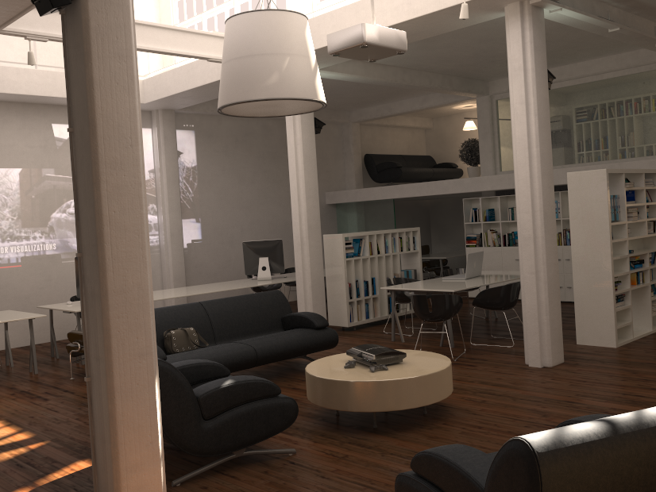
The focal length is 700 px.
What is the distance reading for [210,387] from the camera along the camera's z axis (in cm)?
627

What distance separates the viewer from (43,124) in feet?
48.4

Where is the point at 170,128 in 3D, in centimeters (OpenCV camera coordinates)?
(-370, -277, 1647)

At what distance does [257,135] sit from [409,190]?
429cm

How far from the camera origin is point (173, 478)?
6.31 metres

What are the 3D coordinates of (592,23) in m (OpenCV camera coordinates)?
(4.00, -3.38, 10.60)

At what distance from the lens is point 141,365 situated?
5.36 metres

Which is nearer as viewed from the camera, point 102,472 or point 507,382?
point 102,472

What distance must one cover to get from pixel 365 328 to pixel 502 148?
6364 mm

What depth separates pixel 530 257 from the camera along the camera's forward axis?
9631mm

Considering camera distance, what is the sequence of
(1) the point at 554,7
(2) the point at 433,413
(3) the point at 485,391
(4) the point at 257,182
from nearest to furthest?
(2) the point at 433,413 → (3) the point at 485,391 → (1) the point at 554,7 → (4) the point at 257,182

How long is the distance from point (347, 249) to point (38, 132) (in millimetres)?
6959

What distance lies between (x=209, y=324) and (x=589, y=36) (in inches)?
351

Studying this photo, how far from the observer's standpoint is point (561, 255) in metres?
15.7

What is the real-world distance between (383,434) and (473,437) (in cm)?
90

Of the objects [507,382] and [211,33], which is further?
[211,33]

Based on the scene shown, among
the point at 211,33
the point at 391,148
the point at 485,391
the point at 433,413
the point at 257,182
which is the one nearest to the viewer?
the point at 433,413

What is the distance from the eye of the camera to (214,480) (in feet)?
20.3

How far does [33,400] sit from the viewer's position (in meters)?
9.63

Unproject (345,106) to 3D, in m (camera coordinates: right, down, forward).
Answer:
(0.50, -3.93, 19.75)

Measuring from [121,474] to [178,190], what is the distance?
11.9 metres

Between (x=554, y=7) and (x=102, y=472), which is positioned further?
(x=554, y=7)

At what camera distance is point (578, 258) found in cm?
1096
